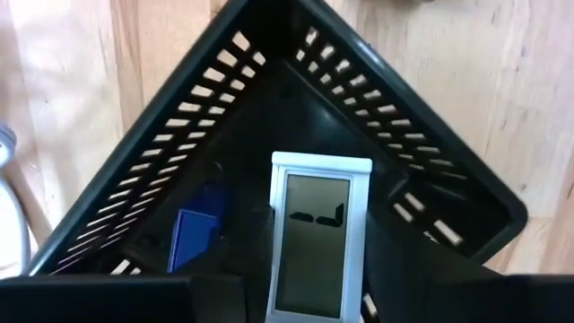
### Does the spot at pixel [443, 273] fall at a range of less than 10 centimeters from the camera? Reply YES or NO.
YES

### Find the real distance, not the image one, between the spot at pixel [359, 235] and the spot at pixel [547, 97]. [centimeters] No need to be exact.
As the crow flies, the spot at pixel [359, 235] to the spot at pixel [547, 97] is 17 centimeters.

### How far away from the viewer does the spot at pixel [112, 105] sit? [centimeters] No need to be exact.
The range from the camera to the spot at pixel [112, 105] is 18 centimeters.

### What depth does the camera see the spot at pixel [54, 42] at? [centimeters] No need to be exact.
The camera is separated from the spot at pixel [54, 42] by 17 centimeters.

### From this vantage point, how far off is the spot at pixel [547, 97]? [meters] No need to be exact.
The estimated depth of the spot at pixel [547, 97] from the camera is 0.17 meters.

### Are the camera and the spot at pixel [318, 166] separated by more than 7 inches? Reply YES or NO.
NO

